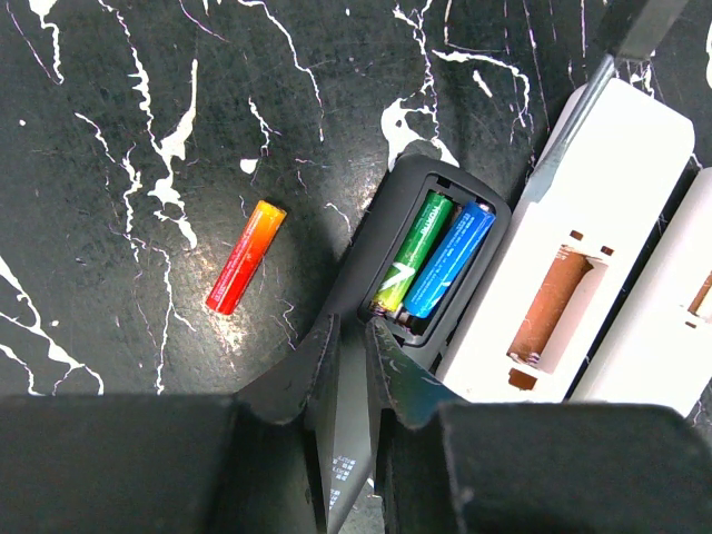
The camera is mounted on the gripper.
<question>Does moving the red-orange battery at column 265, row 219 rightward, as the camera sees it, eat into the gap between it and the blue battery at column 471, row 227?</question>
<answer>Yes</answer>
<question>Sweeping the gripper from the image's left edge toward its right edge, which object does it meet first, the green battery at column 436, row 208 or the red-orange battery at column 265, row 219?</question>
<answer>The red-orange battery</answer>
<question>Trimming one side off the image so that the blue battery at column 471, row 227 stays in, which side goes, the left or right?</question>
<answer>Left</answer>
